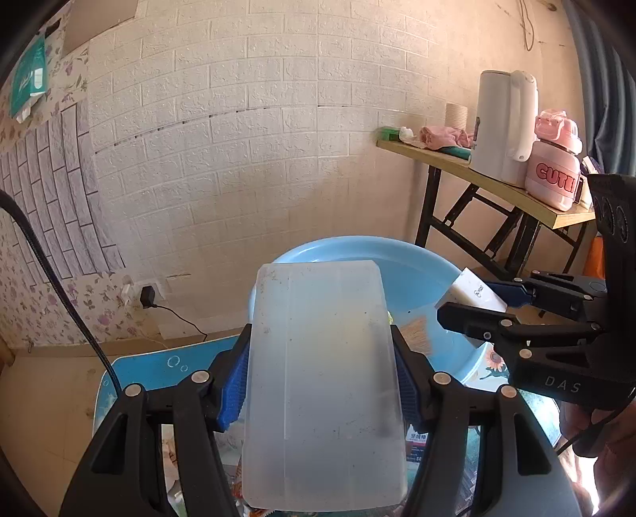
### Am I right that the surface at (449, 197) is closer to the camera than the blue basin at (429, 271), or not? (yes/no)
no

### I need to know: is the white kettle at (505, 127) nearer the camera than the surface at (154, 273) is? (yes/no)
yes

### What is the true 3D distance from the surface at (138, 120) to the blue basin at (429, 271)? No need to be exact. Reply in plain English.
It's about 765 millimeters.

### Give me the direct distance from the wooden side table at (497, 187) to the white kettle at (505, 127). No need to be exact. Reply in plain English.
113 millimeters

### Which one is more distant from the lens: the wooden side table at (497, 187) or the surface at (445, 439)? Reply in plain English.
It would be the wooden side table at (497, 187).

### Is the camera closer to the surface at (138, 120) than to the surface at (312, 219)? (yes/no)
yes

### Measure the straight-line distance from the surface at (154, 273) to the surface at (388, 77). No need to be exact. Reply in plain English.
I'd say 992 millimeters.

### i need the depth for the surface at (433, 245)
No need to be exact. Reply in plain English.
Depth: 1018 millimeters.

